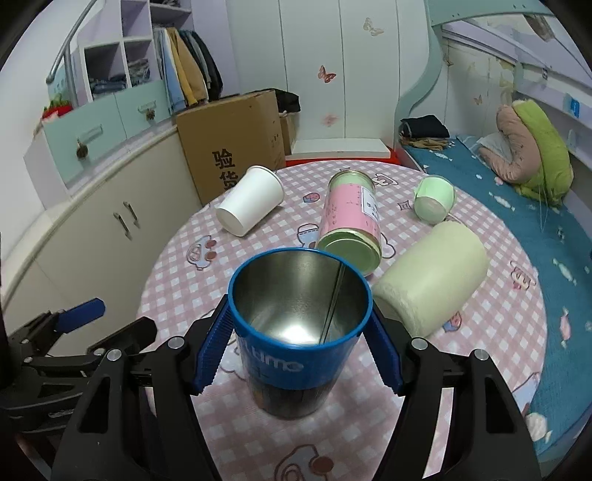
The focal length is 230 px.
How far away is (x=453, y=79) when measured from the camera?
3.397 feet

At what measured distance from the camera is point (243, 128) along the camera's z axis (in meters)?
0.887

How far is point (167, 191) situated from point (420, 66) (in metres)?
1.771

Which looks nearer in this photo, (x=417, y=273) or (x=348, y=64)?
(x=417, y=273)

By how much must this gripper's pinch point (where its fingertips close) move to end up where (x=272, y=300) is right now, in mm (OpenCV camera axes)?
(-15, -1, 4)

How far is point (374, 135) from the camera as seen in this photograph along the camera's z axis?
1494mm

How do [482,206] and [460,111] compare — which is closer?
[482,206]

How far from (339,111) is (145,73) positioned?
1279mm

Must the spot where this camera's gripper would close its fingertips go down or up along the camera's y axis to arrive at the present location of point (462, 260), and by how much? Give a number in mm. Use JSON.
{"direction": "up", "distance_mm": 21}

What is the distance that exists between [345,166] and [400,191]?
13.7 cm

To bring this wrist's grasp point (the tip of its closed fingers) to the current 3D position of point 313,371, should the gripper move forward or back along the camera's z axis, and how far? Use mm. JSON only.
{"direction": "back", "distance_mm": 41}

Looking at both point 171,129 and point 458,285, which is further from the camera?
point 171,129

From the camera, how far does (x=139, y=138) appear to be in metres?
0.788

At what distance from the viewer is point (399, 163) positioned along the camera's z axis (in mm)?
1266

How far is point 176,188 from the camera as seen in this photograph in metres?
0.982

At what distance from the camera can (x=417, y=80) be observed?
3.713 ft

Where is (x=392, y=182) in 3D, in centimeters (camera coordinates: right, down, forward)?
(17.8, -10.6, 38.4)

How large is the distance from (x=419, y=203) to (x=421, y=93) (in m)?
1.520

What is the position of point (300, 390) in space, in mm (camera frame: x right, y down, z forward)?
(3, 78, 101)

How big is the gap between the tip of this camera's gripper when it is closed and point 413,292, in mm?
83

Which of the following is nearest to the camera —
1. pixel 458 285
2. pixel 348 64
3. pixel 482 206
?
pixel 458 285

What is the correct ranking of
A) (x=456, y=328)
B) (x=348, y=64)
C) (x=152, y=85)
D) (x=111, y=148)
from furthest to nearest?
1. (x=348, y=64)
2. (x=152, y=85)
3. (x=111, y=148)
4. (x=456, y=328)

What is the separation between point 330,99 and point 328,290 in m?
1.604

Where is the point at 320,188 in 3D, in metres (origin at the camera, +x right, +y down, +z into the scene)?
(0.044, -0.090, 0.388)

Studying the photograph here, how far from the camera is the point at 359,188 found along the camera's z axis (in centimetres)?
25.1

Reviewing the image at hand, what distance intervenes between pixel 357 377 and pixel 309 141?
159.8 cm

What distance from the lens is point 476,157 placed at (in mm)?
1134
